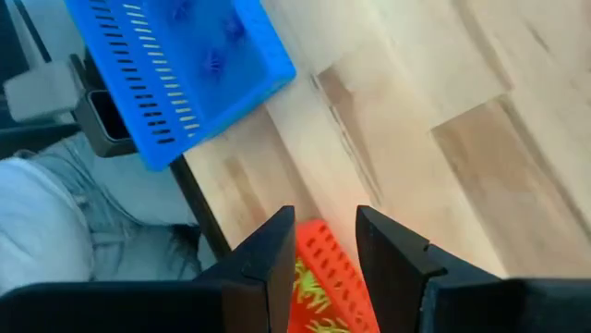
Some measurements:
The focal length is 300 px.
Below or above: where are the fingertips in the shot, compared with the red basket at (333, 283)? above
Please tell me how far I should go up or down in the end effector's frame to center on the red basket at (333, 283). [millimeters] down by 65 millimeters
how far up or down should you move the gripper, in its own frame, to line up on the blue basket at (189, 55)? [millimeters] up by 55 millimeters
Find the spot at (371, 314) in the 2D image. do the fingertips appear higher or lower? higher
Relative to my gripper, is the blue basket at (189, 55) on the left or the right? left
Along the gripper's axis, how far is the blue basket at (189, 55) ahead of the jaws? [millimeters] 153 millimeters
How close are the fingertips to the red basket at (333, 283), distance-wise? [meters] 0.076 meters
